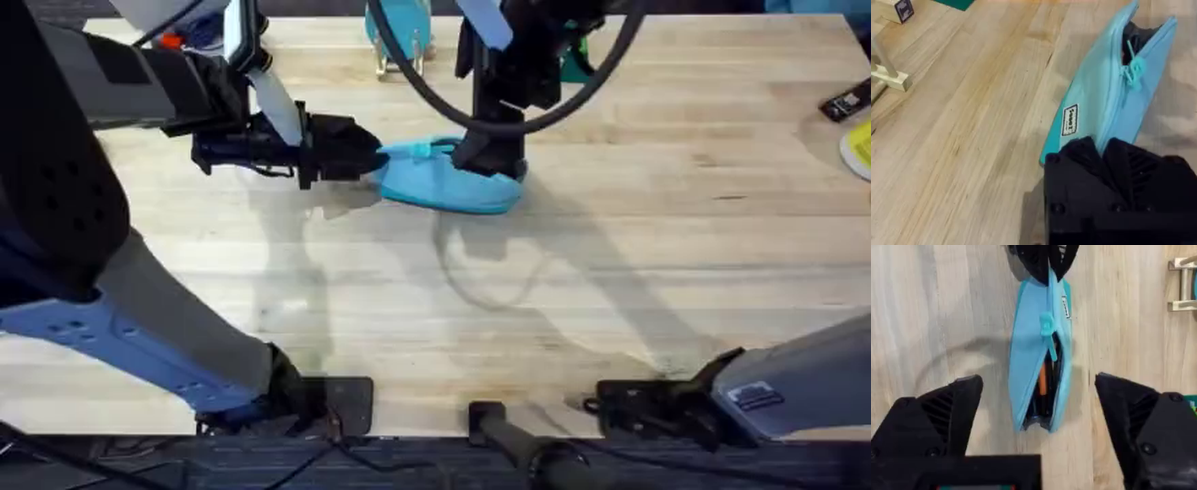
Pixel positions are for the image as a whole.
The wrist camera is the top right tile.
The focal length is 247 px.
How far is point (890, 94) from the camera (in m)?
0.28
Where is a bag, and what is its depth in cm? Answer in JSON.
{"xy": [1103, 102], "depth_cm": 21.0}
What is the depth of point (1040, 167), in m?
0.26
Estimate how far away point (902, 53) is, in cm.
31.7
